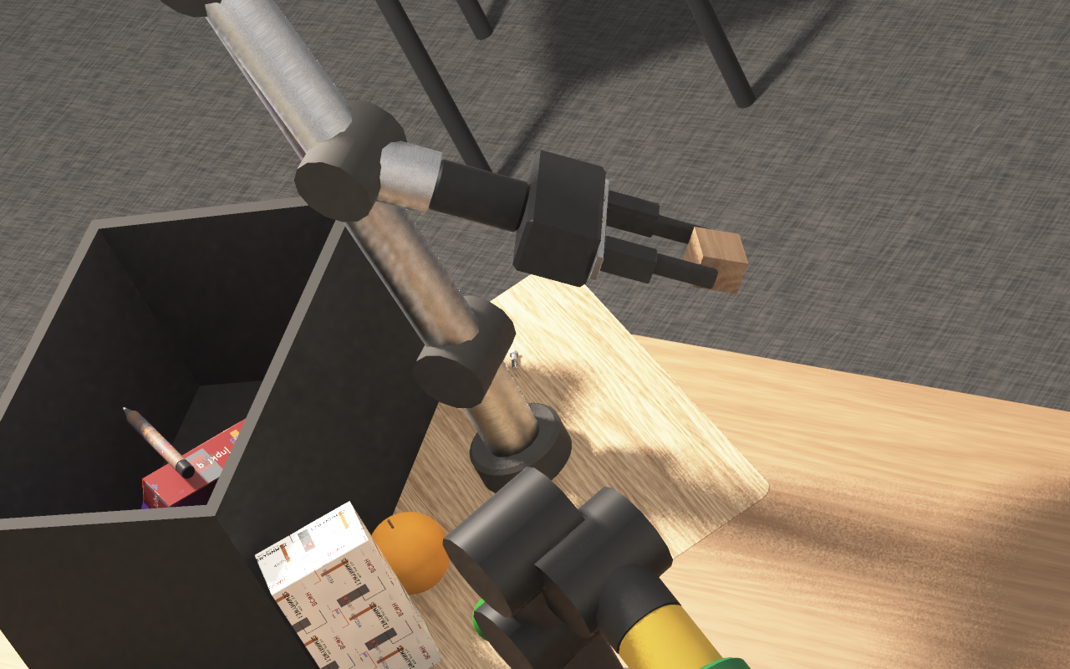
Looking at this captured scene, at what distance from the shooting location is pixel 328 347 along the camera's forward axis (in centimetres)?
332.2

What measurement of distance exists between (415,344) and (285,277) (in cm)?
14.3

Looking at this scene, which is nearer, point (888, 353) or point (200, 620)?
point (200, 620)

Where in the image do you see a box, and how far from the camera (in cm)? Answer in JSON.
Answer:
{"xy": [346, 597], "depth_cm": 315.9}

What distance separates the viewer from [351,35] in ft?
18.418

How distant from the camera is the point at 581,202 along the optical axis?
3024mm

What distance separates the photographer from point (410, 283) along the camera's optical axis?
10.519 feet

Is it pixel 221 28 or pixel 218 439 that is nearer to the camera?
pixel 221 28

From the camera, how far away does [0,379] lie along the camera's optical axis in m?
5.335

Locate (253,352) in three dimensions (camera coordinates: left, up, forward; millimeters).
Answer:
(272, -17, 3590)

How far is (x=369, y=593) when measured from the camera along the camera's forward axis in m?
3.164

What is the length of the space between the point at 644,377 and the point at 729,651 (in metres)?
0.378

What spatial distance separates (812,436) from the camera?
3.247 m

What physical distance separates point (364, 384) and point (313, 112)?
0.436 m

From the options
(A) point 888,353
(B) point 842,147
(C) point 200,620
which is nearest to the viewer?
(C) point 200,620

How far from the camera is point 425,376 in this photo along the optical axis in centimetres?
327.4

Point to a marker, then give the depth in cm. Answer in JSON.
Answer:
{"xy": [159, 443], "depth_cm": 344.2}

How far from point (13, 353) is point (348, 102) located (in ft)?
7.961

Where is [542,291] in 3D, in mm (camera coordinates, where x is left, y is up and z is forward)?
(-8, 41, 3546)
